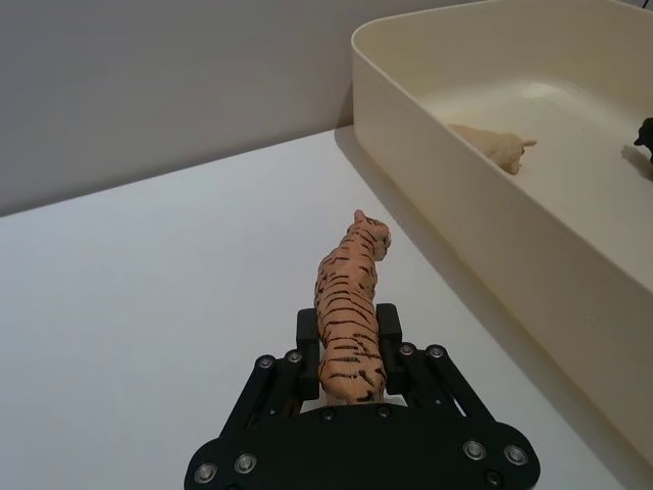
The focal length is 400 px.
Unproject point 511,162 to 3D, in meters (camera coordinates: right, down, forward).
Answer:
(0.134, -0.060, 0.287)

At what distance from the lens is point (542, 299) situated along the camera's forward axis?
0.18m

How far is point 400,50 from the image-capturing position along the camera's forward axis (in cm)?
29.8

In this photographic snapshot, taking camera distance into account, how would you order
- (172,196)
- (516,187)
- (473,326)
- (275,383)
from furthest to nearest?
(172,196), (473,326), (516,187), (275,383)

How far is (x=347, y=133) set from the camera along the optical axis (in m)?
0.34

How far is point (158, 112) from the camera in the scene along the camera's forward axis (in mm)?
270

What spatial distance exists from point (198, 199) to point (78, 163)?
3.50 inches

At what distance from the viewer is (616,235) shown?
264mm

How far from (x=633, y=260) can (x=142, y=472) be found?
0.29 meters

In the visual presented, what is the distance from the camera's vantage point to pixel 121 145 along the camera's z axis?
275 millimetres

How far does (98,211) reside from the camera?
0.24m

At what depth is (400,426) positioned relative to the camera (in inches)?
4.32

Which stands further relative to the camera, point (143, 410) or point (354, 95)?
point (354, 95)

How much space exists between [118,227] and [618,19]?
42.3cm

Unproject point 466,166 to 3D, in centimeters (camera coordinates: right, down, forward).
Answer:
(6.9, -3.9, 19.7)

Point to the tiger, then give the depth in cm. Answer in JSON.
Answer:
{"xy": [348, 297], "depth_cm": 15.9}

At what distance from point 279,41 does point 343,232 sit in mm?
139

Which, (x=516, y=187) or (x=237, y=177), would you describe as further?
(x=237, y=177)

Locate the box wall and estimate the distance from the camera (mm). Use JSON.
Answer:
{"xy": [490, 236], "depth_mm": 201}
